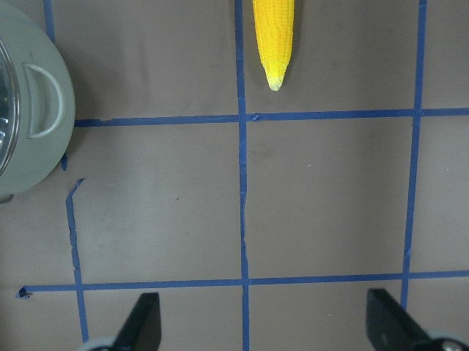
(1) What does the arm have to do, in the gripper's frame, to bring its fingertips to the corn at (275,38) (centimetres)?
Solution: right by 3 cm, then up by 19 cm, then forward by 26 cm
